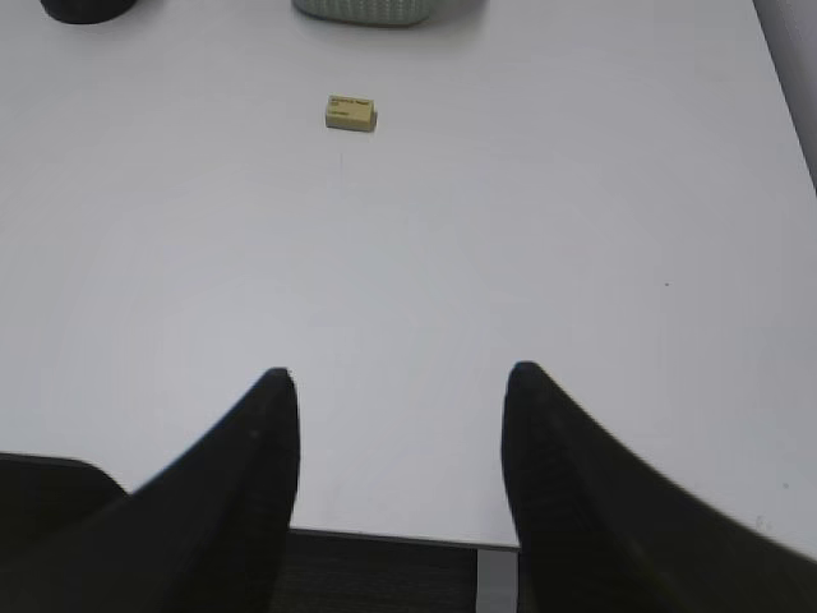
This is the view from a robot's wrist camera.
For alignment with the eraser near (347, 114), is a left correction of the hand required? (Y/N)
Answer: Y
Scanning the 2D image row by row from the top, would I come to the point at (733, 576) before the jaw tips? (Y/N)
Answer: N.
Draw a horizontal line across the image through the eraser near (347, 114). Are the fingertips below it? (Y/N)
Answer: Y.
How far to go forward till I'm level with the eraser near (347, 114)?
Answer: 34.5 cm from the fingertips.
